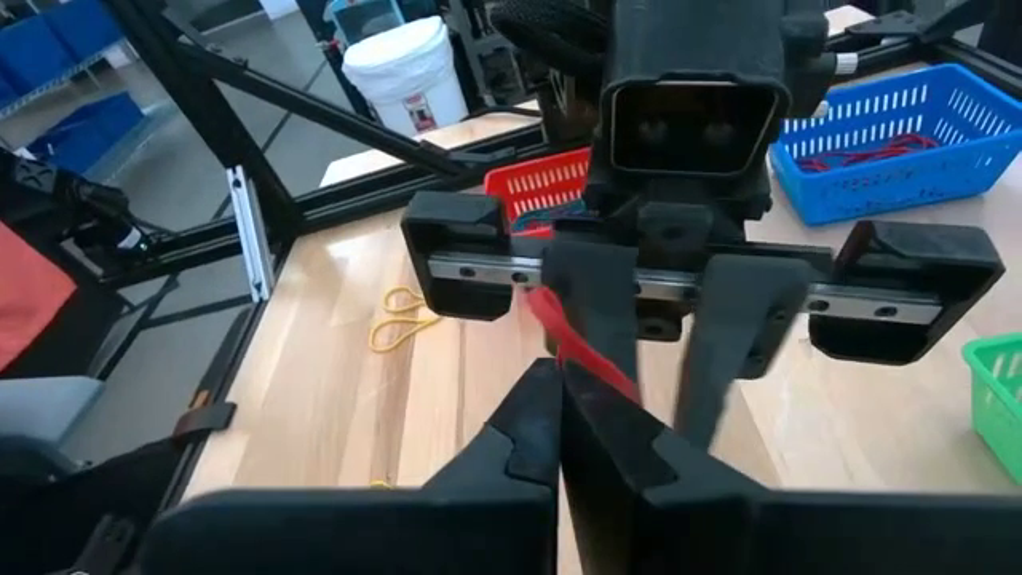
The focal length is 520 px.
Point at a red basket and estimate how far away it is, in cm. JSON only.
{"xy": [537, 184], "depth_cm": 50.2}
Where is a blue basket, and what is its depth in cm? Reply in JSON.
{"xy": [934, 103], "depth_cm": 42.2}
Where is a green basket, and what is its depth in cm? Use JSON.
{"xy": [992, 353], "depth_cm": 24.5}
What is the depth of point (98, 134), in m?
3.34
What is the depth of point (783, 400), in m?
0.31
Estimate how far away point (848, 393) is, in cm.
30.4
